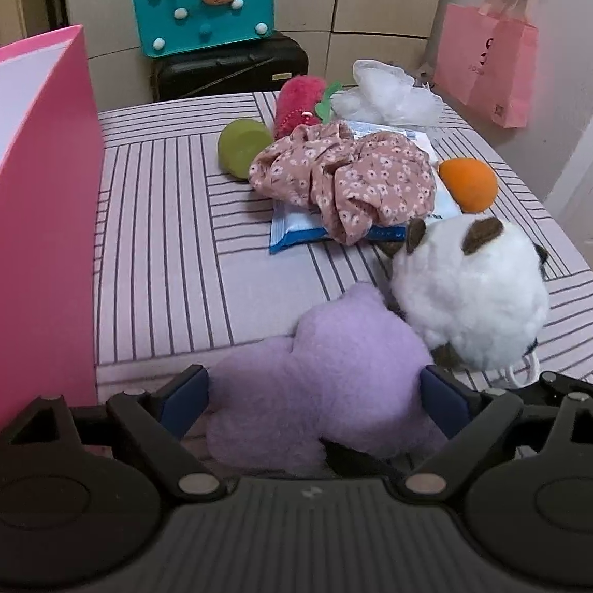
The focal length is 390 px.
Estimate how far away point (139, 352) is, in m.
0.177
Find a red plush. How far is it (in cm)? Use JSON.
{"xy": [298, 99], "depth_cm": 25.7}
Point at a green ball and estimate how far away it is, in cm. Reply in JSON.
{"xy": [243, 138], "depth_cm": 23.9}
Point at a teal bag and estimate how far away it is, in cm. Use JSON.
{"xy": [177, 22], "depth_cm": 63.2}
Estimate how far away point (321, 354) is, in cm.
14.6
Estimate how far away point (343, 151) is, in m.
0.199
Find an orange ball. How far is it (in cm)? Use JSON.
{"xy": [471, 181], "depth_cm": 25.1}
